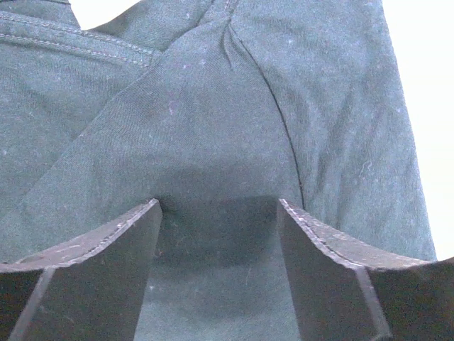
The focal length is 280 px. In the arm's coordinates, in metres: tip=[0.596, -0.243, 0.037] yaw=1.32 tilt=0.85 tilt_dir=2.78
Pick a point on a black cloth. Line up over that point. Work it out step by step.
Black cloth: at (216, 109)
Where the gripper would land: (218, 204)
Gap right in the picture ≈ -0.001 m
Gap up in the picture ≈ 0.049 m
Picture right, in the arm's axes = (cos(yaw), sin(yaw)) = (cos(1.32), sin(1.32)) = (0.248, 0.969)
Picture up, in the arm's axes = (-sin(yaw), cos(yaw)) = (-0.969, 0.248)
Move = gap right * picture right + gap up * picture up = -0.001 * (0.248, 0.969) + 0.049 * (-0.969, 0.248) = (-0.048, 0.011) m
New position = tip + move = (0.596, -0.243) + (-0.048, 0.011) = (0.548, -0.232) m
Distance to move = sqrt((-0.048)^2 + 0.011^2) = 0.049 m
Lined up before moving (within 0.02 m)? 0.049 >= 0.02, so no
